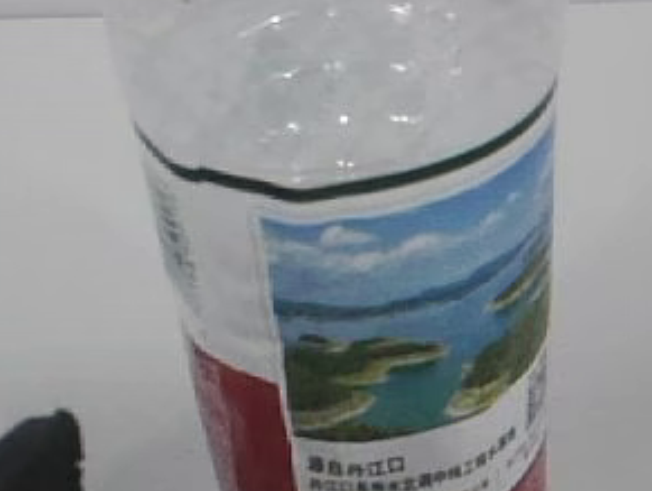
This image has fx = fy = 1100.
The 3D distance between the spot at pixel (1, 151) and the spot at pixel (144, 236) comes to 79 mm.
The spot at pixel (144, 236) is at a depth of 345 mm.
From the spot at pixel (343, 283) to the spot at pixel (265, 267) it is 11 mm.
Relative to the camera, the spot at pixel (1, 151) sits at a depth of 391 mm.
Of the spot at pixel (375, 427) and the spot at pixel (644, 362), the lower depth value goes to the spot at pixel (375, 427).
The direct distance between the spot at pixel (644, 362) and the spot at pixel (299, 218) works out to 167 mm.
